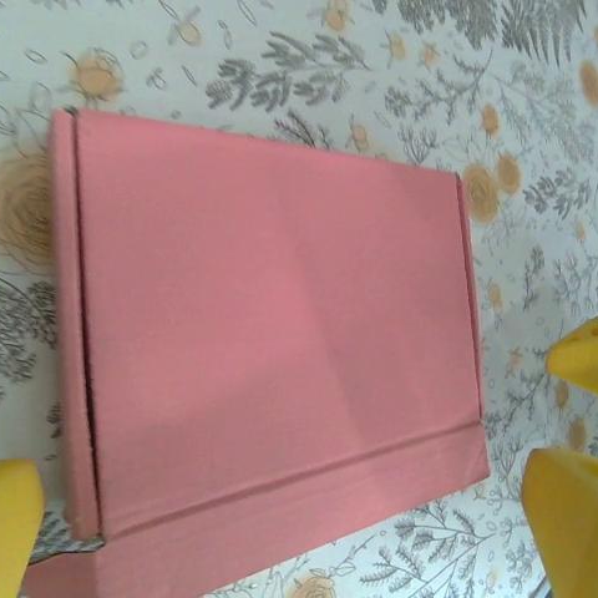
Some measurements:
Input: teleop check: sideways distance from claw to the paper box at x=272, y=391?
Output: left: 1 millimeter
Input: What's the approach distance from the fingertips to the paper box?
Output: approximately 76 millimeters
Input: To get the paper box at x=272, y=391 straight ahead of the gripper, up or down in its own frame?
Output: down
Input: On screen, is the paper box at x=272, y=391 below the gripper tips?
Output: no
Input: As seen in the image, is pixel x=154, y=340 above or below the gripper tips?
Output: above
